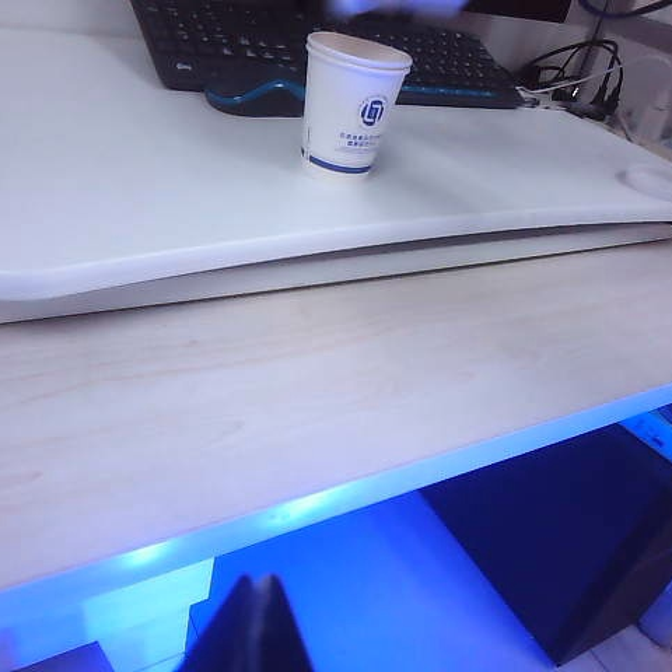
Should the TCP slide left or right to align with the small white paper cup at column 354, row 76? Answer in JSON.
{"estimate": "right"}

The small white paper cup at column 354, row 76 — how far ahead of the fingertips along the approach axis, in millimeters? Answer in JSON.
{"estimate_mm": 393}

